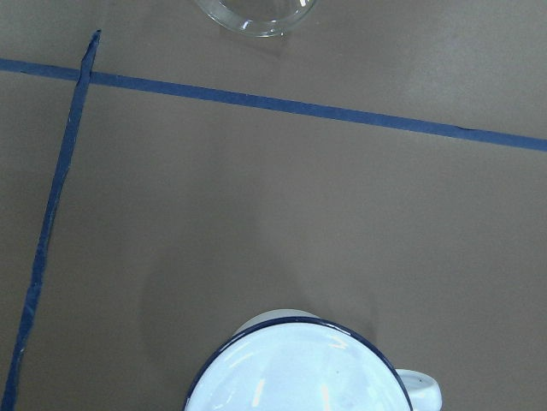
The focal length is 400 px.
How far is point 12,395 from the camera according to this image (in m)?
0.279

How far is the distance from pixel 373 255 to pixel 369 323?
5.0 cm

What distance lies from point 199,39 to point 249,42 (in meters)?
0.040

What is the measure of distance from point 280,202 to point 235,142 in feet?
0.192

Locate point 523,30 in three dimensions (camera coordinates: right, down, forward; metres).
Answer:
(0.208, -0.147, 0.327)

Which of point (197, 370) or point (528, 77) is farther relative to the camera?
point (528, 77)

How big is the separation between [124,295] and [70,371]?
63 millimetres

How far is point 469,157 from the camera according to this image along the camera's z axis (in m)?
0.311

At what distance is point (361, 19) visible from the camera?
32.6cm

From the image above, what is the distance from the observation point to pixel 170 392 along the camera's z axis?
0.283 m

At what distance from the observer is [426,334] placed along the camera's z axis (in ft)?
0.958

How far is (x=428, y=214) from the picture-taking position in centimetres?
30.4

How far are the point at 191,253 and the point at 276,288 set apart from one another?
6.8 cm

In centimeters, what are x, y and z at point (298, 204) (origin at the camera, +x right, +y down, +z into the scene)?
(1.9, -0.2, 30.3)

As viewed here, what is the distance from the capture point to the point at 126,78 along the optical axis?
313 millimetres

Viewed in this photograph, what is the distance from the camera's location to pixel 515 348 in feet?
0.958

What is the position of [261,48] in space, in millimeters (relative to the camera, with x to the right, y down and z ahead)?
(-9, -128, 320)

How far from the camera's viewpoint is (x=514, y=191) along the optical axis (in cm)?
30.8

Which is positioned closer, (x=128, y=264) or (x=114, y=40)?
(x=128, y=264)

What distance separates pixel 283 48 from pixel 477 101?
16.1cm
